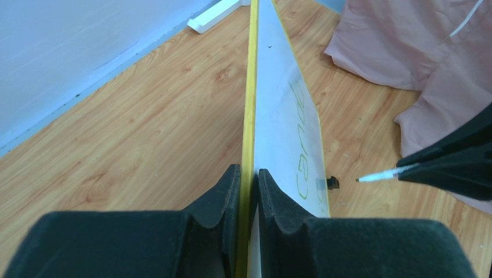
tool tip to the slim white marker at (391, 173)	0.207 m
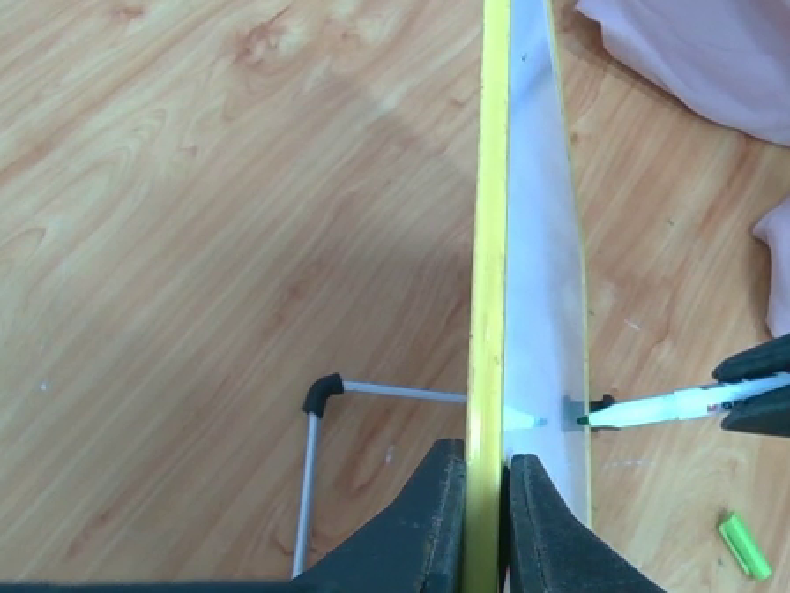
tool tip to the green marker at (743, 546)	0.341 m
